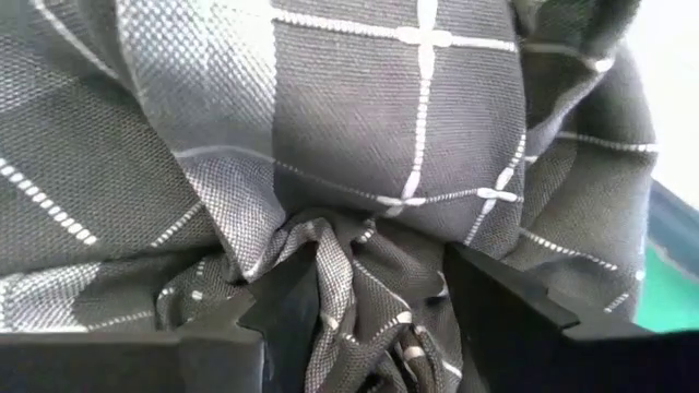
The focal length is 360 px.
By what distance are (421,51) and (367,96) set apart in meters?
0.016

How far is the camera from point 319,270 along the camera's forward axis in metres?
0.093

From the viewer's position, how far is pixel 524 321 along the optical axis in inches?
2.63

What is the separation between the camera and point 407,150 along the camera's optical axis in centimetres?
8.5

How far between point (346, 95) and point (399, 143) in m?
0.017

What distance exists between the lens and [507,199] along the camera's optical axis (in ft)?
0.332

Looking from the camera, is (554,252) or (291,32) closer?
(291,32)

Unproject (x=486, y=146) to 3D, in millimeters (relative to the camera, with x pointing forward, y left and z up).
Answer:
(94, -36, 14)

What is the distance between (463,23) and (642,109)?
0.197 ft

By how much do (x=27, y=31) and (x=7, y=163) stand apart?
0.027 meters

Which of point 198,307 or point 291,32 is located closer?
point 291,32

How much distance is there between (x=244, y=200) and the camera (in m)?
0.087

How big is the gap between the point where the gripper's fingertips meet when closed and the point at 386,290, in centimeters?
1.6

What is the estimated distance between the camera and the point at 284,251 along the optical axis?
0.099m

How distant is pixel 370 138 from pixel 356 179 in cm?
1.2

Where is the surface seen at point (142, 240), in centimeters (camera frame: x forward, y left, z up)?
(8.8, 5.2, -1.1)

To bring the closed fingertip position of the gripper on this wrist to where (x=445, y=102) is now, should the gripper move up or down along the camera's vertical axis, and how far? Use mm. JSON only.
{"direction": "up", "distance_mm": 42}

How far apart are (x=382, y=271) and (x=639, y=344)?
0.208 ft

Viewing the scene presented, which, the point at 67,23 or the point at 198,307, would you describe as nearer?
the point at 67,23

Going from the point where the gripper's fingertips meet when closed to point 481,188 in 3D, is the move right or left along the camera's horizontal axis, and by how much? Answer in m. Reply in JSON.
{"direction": "right", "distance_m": 0.025}

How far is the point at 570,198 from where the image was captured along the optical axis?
0.358 feet

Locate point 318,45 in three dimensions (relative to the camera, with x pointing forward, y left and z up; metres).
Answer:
(0.071, 0.007, 0.031)

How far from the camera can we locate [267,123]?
76mm

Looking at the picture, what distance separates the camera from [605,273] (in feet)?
0.341

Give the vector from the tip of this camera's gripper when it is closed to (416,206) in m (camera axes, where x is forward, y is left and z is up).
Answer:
(-0.014, -0.007, 0.016)
